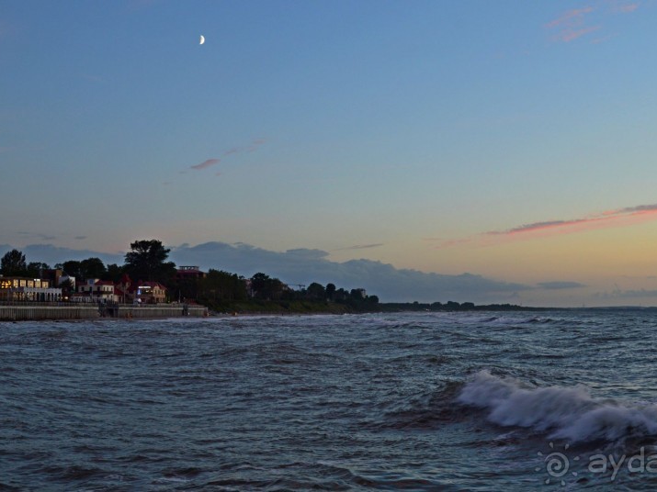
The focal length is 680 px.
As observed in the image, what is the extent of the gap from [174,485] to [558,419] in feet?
20.4

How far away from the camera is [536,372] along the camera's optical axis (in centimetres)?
1886

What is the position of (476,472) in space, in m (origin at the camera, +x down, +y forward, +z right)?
(2.75, 8.22, 1.80)

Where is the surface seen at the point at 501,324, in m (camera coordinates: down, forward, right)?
(7.64, 65.75, 16.78)

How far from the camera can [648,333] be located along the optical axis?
42282mm

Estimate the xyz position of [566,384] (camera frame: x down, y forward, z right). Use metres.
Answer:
(3.27, 15.97, 5.63)

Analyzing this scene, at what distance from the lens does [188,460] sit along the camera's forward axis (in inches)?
343

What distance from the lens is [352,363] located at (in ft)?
75.4

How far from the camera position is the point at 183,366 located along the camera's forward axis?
21.6 meters

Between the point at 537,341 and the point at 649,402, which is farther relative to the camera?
the point at 537,341

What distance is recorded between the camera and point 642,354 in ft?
82.8

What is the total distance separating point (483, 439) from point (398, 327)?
159 ft

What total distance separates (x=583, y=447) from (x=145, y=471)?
5729mm

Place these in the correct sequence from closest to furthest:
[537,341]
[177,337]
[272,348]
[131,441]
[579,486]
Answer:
[579,486] → [131,441] → [272,348] → [537,341] → [177,337]

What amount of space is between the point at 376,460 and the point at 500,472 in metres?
1.60

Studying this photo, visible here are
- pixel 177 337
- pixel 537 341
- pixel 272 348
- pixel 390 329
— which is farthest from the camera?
pixel 390 329

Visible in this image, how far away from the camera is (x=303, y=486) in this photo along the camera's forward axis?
7.46 metres

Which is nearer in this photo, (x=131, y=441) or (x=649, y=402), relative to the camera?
(x=131, y=441)

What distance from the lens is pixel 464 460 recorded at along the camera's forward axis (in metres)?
8.90

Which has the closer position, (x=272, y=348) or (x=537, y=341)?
(x=272, y=348)

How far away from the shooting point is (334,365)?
22.0 metres

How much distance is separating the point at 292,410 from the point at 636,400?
6651 mm

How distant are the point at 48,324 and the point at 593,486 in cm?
7478
